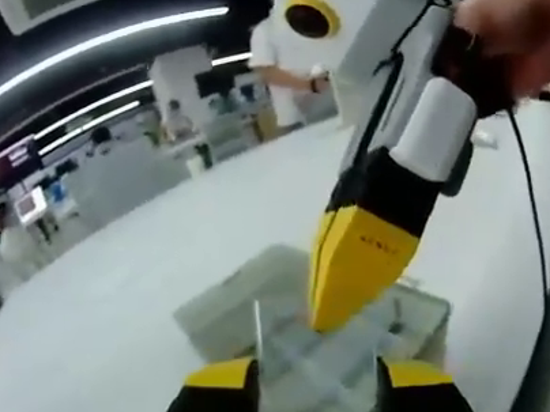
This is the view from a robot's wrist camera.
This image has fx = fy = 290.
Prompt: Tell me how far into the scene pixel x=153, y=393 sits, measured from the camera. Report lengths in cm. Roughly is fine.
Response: 25

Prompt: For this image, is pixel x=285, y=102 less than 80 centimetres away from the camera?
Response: Nope.

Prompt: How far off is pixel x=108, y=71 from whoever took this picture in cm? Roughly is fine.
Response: 383

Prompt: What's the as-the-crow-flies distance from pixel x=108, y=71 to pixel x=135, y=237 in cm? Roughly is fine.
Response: 457

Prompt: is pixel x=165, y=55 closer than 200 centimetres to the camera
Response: Nope.

